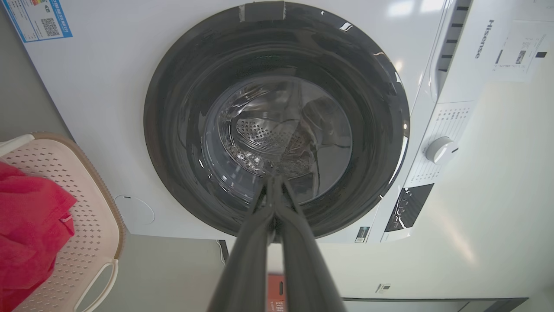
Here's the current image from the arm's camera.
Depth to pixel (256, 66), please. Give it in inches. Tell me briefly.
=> Seen from the camera, pixel (256, 66) lies at a depth of 13.3 in.
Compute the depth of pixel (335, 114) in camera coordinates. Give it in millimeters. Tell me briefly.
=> The range from the camera to pixel (335, 114) is 385 mm.
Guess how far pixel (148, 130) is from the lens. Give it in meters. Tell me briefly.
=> The z-distance from the camera to pixel (148, 130) is 0.391 m.
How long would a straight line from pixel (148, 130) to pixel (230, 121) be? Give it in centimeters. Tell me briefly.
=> The direct distance between pixel (148, 130) and pixel (230, 121) works out to 15.1 cm.
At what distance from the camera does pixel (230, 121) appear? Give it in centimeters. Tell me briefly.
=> Pixel (230, 121) lies at roughly 42.8 cm from the camera.
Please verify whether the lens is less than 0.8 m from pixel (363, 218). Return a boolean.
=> true
